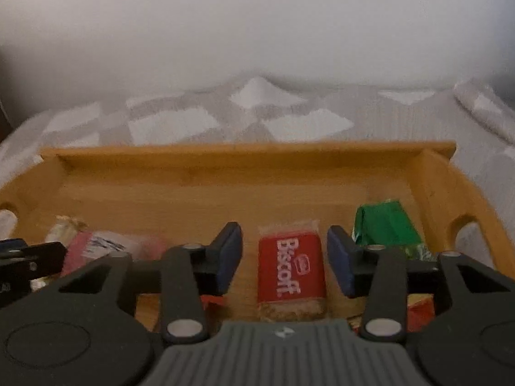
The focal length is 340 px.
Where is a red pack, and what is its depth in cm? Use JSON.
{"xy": [290, 284], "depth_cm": 16.4}
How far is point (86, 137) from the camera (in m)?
0.353
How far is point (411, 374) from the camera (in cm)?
4.3
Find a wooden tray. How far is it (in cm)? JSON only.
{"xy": [179, 194], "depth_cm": 24.7}
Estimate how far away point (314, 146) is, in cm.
25.8
